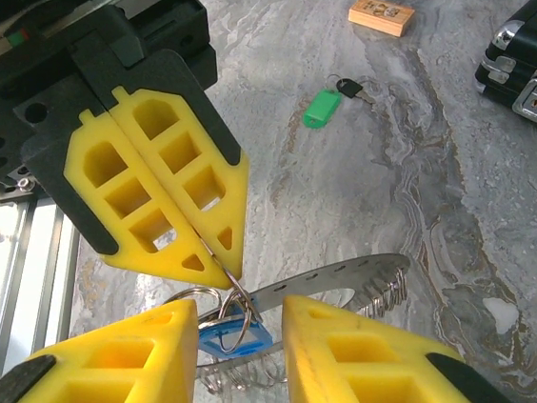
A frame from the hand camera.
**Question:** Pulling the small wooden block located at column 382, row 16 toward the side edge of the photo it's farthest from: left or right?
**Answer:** Left

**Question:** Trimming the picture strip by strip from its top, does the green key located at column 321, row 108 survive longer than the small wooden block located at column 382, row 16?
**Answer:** Yes

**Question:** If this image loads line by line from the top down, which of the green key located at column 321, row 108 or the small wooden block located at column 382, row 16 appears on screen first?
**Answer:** The small wooden block

